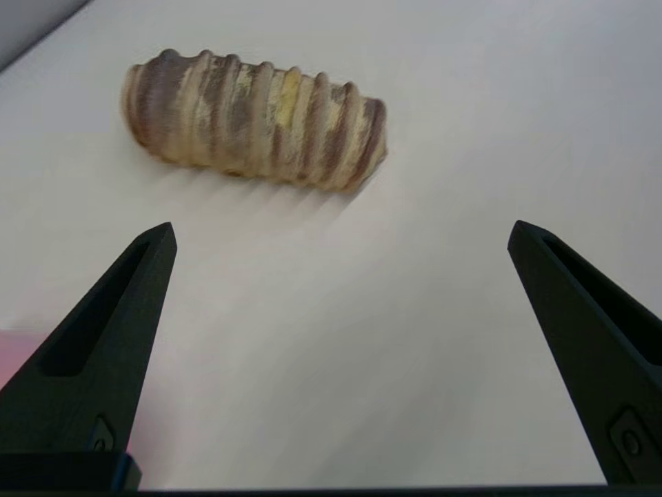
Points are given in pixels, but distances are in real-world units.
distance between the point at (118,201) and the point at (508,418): 27cm
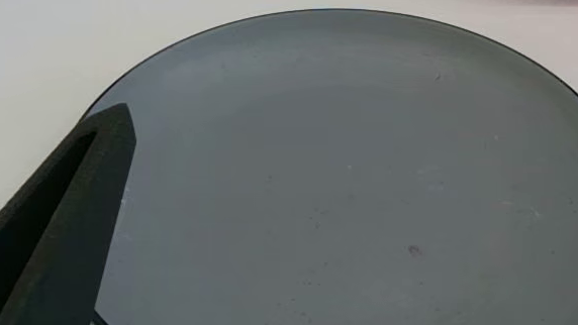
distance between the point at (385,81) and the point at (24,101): 18cm
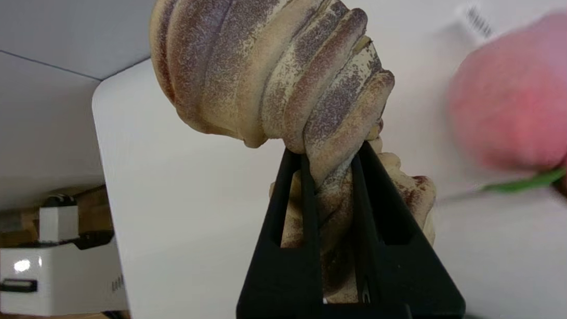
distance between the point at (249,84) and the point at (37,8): 29cm
